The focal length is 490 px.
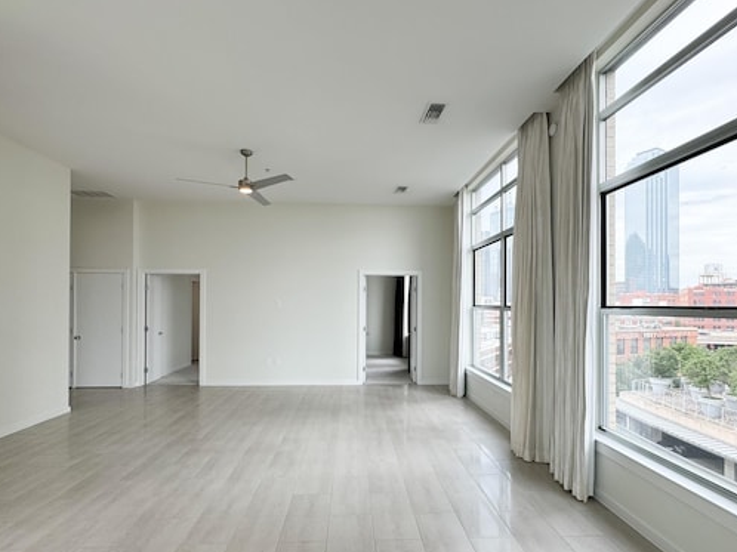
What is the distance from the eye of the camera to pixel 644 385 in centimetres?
319

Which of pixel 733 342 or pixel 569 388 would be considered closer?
pixel 733 342

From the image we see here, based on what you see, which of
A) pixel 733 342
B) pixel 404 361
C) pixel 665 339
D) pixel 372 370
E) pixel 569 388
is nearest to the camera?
pixel 733 342

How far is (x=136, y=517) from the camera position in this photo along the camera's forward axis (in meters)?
3.13

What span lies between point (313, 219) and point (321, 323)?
6.01 feet

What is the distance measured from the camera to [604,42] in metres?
3.42

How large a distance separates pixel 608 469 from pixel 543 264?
174cm

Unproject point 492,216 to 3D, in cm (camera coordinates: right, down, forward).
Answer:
(168, -79, 667)

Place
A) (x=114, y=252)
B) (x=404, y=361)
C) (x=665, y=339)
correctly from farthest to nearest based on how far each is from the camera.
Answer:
(x=404, y=361), (x=114, y=252), (x=665, y=339)

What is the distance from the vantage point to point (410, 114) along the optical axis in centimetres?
466

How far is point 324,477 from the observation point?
12.8 feet

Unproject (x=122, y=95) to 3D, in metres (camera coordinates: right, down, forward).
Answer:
(-2.10, -1.53, 4.25)

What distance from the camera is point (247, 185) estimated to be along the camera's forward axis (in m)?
5.67

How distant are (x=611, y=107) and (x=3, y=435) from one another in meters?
6.53

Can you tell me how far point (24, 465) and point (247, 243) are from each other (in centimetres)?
499

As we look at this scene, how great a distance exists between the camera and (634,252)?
11.0 ft

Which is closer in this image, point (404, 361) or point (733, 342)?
point (733, 342)

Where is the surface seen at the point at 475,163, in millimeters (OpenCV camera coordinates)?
(1369, -1423, 6309)

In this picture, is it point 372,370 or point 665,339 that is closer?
point 665,339

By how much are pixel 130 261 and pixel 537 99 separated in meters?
6.84

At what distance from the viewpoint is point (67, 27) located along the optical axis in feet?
10.6

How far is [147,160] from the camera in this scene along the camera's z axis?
20.1 ft

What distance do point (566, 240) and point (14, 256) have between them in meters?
5.71
